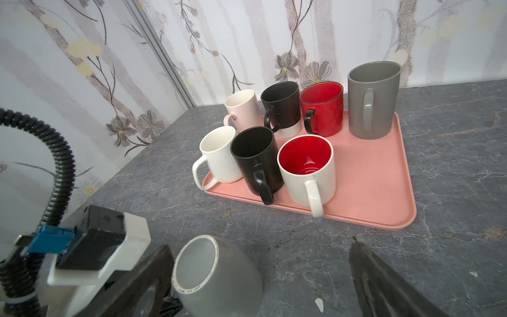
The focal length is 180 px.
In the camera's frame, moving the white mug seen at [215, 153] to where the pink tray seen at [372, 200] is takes 25.5 cm to the right, 6.7 cm down and 7.1 cm back.
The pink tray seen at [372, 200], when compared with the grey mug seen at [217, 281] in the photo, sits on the right.
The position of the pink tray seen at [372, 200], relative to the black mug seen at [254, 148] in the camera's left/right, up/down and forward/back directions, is 18.1 cm to the right, 7.7 cm down and 8.2 cm back.
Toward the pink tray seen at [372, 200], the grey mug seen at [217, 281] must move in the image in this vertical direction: up.
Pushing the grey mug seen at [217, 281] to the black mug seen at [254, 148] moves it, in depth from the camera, farther
